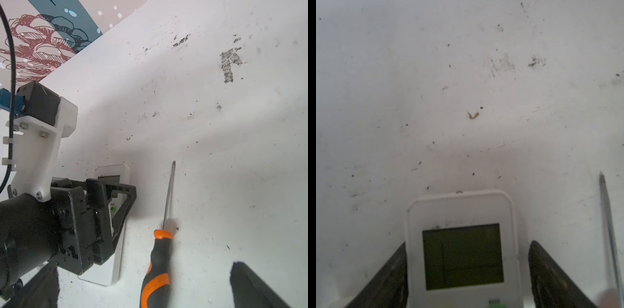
how much do we translate the arm in the plane perpendicular to the gripper's axis to target the orange-and-black-handled screwdriver seen at (154, 279)
0.010 m right, then 0.087 m down
how far is the orange-and-black-handled screwdriver seen at (154, 279) in front of gripper along the direction its pointing
0.055 m
